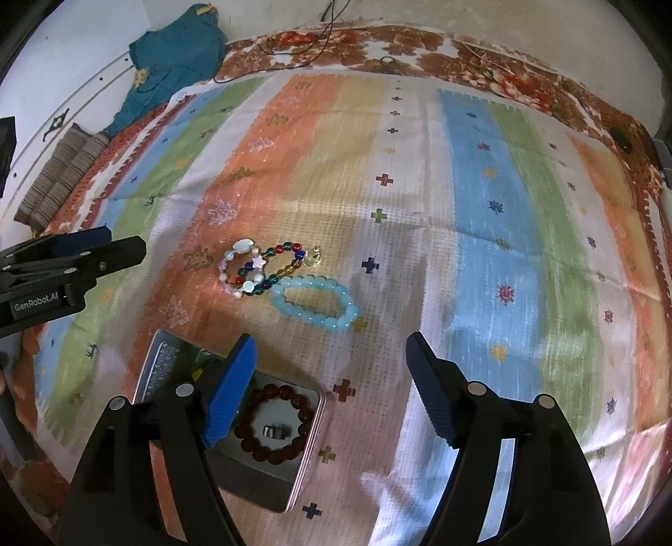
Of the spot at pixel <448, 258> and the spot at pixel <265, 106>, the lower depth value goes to the spot at pixel <448, 258>.
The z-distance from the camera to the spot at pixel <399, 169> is 11.6 inches.
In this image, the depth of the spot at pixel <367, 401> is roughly 7.5 inches.
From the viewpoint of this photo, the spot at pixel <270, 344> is 8.8 inches away.
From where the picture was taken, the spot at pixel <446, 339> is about 8.1 inches away.
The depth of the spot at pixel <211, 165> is 13.2 inches.
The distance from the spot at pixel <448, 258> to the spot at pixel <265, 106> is 16.4 inches.
